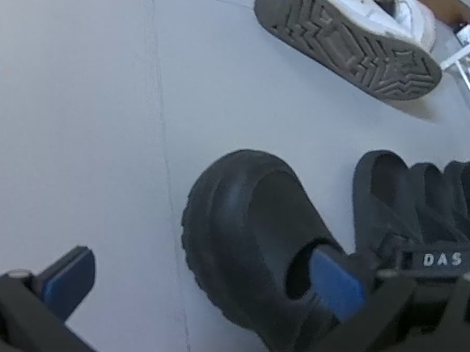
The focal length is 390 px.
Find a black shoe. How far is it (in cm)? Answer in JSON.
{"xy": [251, 222], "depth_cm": 28.1}
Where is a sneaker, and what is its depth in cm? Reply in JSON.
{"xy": [324, 12], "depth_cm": 44.6}
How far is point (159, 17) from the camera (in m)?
0.426
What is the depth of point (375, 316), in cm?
7.4
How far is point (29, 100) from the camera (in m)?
0.325
